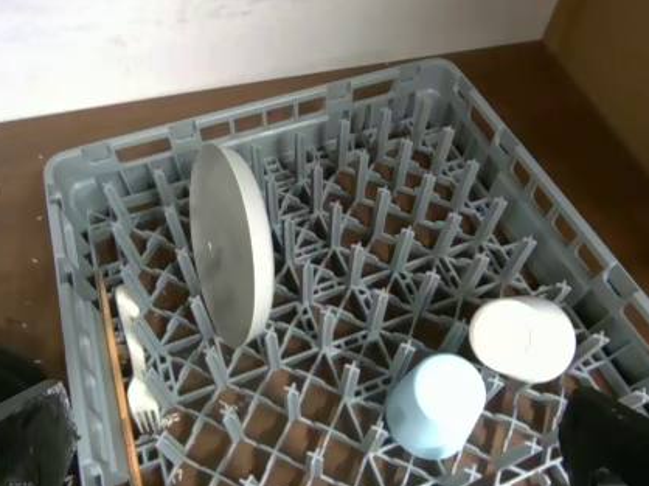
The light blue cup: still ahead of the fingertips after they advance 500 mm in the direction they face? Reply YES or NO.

NO

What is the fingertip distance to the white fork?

Approx. 427 mm

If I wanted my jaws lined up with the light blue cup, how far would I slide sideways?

97 mm to the right

